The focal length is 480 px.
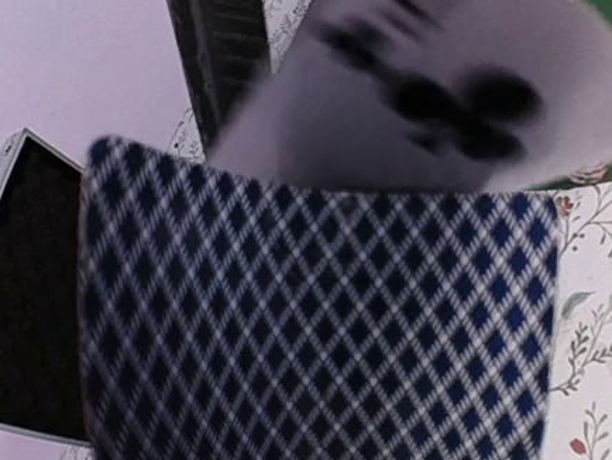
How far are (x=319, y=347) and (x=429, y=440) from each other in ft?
0.057

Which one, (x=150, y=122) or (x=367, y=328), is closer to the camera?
(x=367, y=328)

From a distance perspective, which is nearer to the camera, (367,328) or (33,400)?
(367,328)

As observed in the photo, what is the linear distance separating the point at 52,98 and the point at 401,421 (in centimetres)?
58.9

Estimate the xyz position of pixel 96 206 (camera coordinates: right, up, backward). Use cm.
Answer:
(-2.4, 0.2, -5.2)

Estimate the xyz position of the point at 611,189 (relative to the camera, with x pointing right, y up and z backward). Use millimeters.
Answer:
(210, 26, -284)

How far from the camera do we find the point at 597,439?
0.755 ft

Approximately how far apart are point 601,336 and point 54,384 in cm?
37.2

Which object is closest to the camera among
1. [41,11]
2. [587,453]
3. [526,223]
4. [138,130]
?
[526,223]

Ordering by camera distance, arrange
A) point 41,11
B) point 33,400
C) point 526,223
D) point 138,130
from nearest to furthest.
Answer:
point 526,223 < point 33,400 < point 41,11 < point 138,130

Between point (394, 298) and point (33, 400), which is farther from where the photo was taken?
point (33, 400)

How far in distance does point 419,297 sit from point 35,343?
33.2 centimetres

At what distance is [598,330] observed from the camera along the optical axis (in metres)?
0.256

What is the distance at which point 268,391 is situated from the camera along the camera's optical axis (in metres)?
0.053

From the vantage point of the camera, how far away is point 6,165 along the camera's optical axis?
0.291m

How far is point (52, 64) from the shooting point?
507 mm

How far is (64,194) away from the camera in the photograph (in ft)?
1.122

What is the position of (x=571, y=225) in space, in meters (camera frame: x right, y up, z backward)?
(0.181, 0.002, -0.294)

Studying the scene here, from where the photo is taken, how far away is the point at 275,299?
0.053 m

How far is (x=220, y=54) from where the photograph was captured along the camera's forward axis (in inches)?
2.95

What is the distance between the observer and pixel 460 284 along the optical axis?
0.166ft
